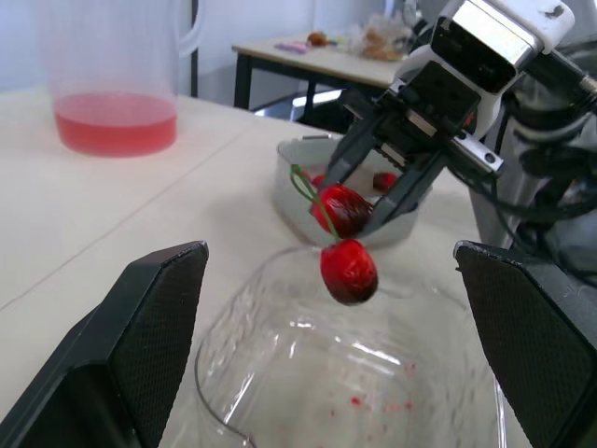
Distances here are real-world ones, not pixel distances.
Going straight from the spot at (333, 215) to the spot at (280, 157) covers 24.5 centimetres.
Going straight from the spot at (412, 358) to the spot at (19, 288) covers 32.2 centimetres.
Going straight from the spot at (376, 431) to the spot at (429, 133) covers 19.2 centimetres.
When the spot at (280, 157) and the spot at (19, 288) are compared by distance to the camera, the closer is the spot at (19, 288).
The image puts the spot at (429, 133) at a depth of 18.4 centimetres.
